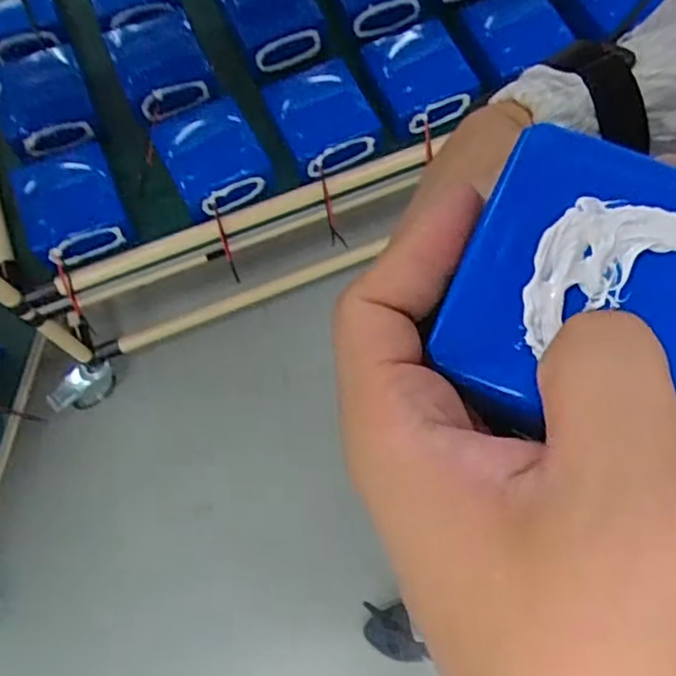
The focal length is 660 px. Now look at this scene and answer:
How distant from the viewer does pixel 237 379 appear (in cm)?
139.1

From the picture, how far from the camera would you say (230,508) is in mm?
1392

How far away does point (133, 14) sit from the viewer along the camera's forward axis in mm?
1022

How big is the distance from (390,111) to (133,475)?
84.4 cm

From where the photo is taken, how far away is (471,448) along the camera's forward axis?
14.3 centimetres

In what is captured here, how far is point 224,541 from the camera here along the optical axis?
4.531 feet

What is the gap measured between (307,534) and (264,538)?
9.6 centimetres

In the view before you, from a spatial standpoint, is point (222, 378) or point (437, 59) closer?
point (437, 59)

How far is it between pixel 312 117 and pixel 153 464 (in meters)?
0.764

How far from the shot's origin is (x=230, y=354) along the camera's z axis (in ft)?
4.509

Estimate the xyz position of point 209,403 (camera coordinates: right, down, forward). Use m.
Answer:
(-0.270, 0.136, 1.382)

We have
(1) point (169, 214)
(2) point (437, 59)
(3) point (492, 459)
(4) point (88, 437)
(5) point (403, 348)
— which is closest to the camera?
(3) point (492, 459)

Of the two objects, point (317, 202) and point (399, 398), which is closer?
point (399, 398)

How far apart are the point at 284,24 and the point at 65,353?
69.0 centimetres

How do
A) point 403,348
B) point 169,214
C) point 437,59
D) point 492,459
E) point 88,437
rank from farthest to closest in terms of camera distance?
point 88,437, point 169,214, point 437,59, point 403,348, point 492,459

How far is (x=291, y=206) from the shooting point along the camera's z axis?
101.7 centimetres

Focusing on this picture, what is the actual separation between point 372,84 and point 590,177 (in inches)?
36.93

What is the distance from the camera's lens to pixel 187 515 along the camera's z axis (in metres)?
1.356

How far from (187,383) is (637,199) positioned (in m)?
1.257

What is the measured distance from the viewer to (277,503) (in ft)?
4.676

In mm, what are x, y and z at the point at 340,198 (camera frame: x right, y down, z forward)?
(3, -218, 1032)

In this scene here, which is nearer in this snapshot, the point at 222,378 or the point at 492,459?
the point at 492,459

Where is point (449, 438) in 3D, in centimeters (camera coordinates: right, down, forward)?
(2.5, 2.2, 14.5)
